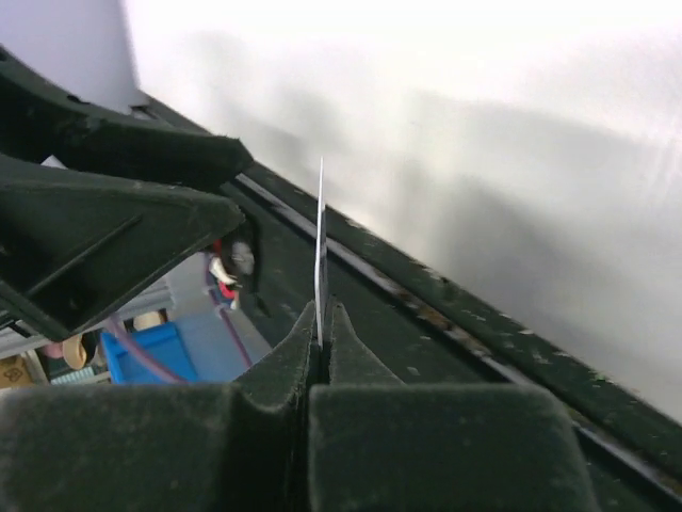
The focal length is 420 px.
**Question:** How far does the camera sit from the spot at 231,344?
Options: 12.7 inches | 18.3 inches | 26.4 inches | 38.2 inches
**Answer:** 18.3 inches

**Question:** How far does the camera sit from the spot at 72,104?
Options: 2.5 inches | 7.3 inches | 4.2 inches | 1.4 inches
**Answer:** 7.3 inches

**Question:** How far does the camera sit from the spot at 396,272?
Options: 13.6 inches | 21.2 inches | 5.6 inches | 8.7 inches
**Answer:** 8.7 inches

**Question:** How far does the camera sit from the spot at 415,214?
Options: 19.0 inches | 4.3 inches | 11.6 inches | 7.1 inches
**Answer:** 7.1 inches

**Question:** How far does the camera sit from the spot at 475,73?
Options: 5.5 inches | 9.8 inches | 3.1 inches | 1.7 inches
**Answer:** 5.5 inches

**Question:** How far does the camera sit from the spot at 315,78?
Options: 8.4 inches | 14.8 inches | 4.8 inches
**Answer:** 8.4 inches

